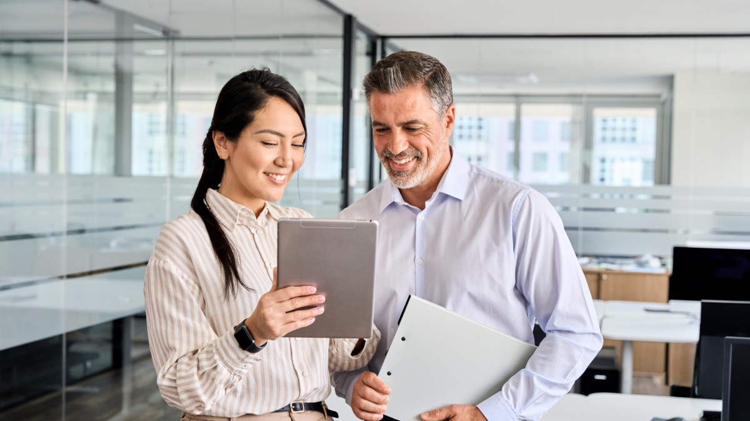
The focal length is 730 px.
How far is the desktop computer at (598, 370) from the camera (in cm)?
470.7
